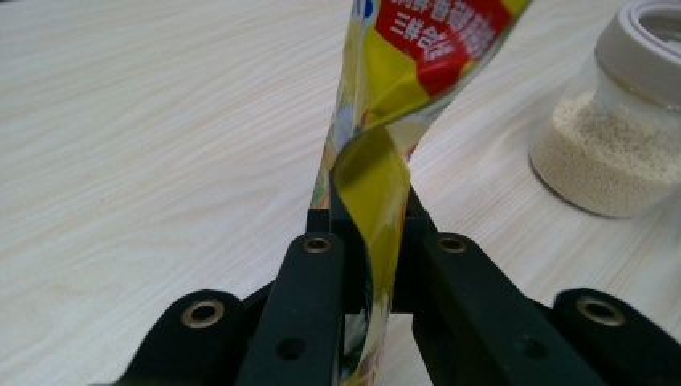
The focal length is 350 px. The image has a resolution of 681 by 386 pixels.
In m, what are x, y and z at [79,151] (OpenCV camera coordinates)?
(-0.170, -0.027, 0.226)

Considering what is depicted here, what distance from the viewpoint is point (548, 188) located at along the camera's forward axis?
0.225 m

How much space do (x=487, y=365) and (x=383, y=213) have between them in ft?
0.115

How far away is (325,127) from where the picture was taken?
249mm

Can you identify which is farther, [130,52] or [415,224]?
[130,52]

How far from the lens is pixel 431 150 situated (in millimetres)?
242

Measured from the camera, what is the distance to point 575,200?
0.210 meters

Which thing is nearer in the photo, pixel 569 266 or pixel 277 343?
pixel 277 343

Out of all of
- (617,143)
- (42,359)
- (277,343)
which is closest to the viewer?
(277,343)

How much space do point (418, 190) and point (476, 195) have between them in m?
0.037

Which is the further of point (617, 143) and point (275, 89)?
point (275, 89)

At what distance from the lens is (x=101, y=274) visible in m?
0.175

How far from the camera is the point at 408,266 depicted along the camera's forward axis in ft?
0.272

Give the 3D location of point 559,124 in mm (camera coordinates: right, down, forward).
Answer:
(131, -41, 207)

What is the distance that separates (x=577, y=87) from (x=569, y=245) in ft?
0.293

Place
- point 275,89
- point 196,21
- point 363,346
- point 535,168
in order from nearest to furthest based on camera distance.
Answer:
point 363,346, point 535,168, point 275,89, point 196,21

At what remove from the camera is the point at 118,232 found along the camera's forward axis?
190 millimetres

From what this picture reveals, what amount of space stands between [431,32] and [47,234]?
22.0 cm

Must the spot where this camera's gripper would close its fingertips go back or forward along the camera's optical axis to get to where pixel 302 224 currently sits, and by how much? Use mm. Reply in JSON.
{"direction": "forward", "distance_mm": 88}

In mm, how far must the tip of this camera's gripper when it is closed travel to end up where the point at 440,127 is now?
166

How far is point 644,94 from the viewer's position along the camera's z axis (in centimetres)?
15.9

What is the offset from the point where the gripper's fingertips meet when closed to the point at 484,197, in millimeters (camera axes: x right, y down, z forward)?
(80, 0, 107)

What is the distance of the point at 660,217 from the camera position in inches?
8.43

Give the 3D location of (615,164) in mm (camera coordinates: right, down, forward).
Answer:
(147, -15, 185)

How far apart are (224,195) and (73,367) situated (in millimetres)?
106

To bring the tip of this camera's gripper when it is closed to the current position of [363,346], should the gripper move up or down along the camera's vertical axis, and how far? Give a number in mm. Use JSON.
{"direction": "down", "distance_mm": 34}
